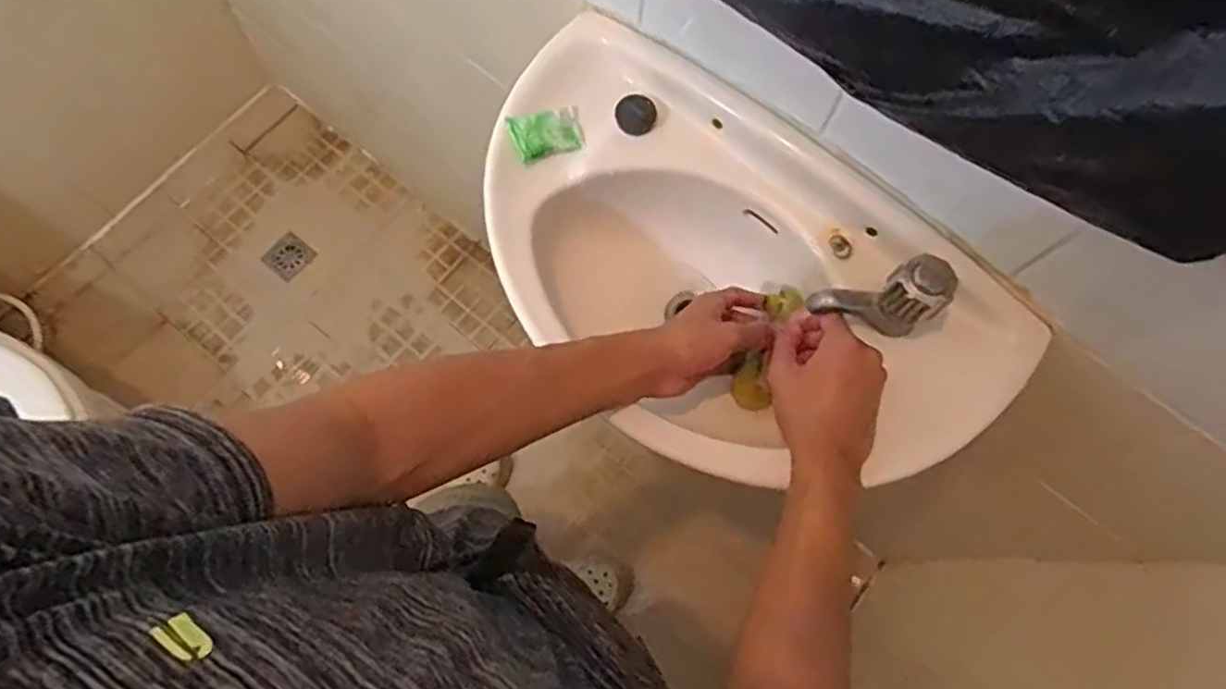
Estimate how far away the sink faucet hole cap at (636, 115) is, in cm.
67.2
